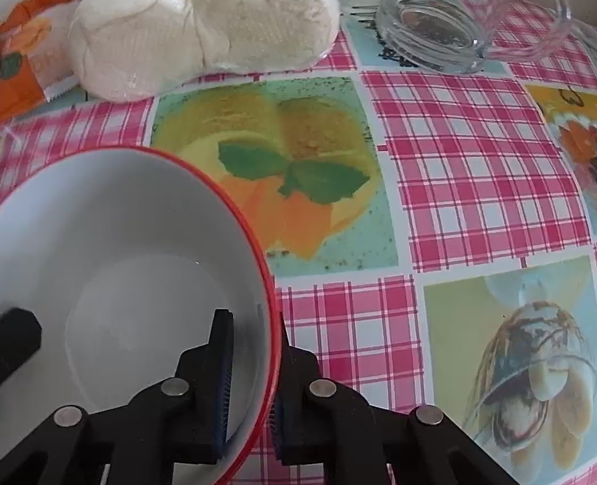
> closer one? the point at (462, 280) / the point at (38, 243)
point at (38, 243)
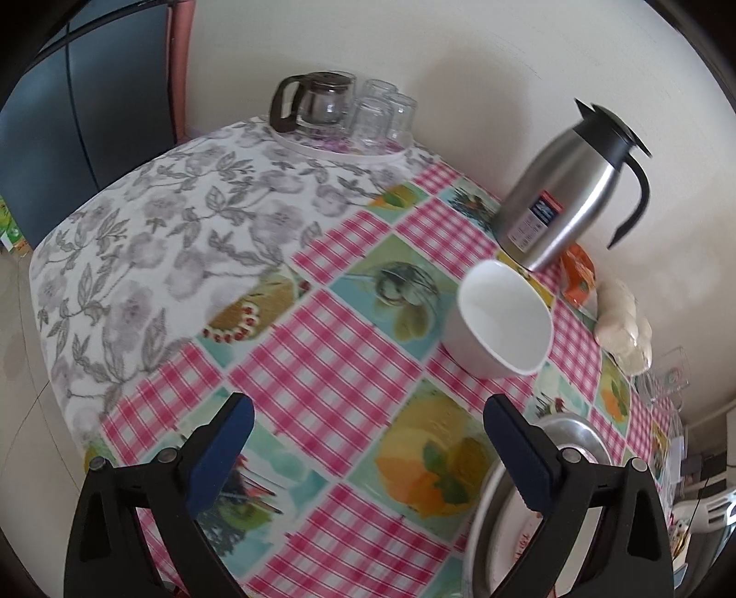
> closer one? the tray at (337, 152) / the white squarish bowl at (499, 318)
white squarish bowl
